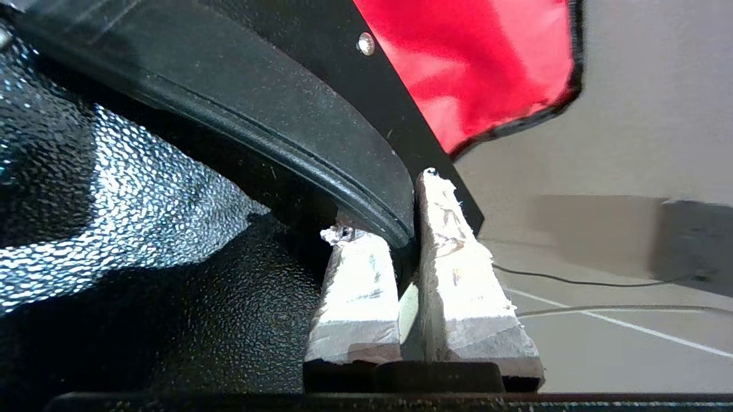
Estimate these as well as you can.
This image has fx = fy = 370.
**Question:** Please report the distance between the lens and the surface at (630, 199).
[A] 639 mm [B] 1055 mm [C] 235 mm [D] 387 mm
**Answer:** [D]

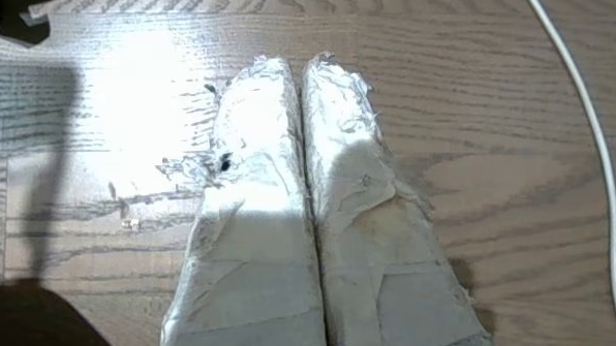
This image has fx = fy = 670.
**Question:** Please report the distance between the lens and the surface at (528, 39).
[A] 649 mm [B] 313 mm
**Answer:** [A]

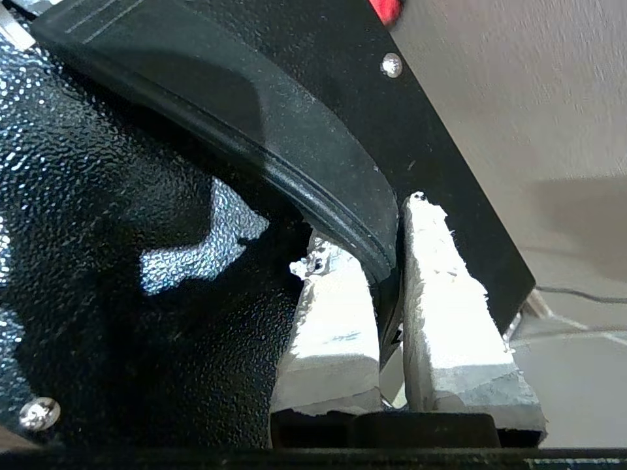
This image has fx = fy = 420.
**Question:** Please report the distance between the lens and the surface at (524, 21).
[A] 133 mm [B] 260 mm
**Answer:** [B]

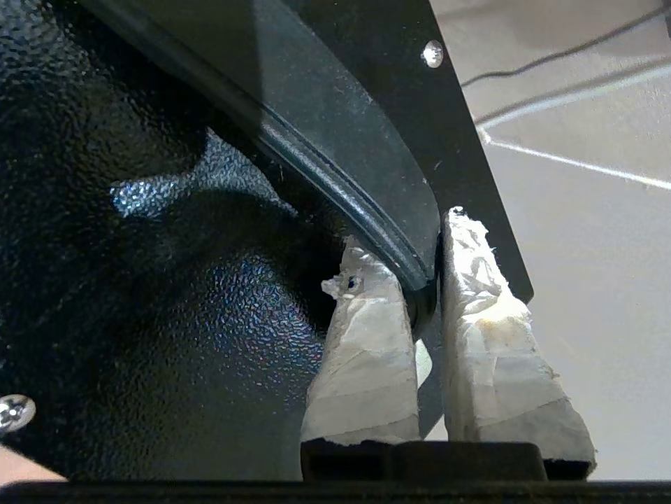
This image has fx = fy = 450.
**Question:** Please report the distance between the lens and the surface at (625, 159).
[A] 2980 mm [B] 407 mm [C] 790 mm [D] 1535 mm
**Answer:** [B]

